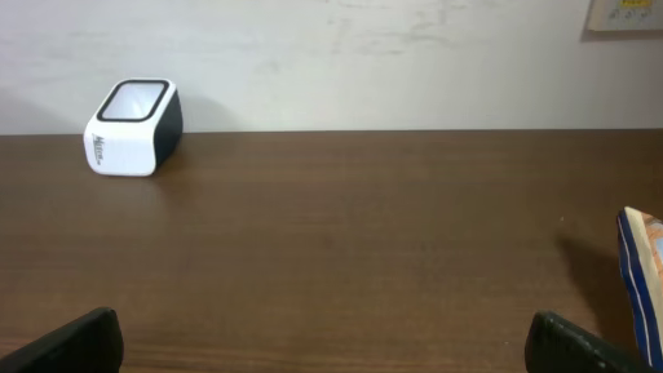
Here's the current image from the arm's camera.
For the surface at [396, 232] versus the surface at [202, 155], closer to the camera is the surface at [396, 232].
The surface at [233, 141] and the surface at [472, 276] differ in depth, and the closer of them is the surface at [472, 276].
Looking through the camera, the surface at [31, 276] is about 14.4 inches away.
Looking at the surface at [380, 371] and the surface at [83, 16], the one further back is the surface at [83, 16].
Measured in 3D, the distance from the surface at [202, 155] to the surface at [396, 232] is 11.9 inches.
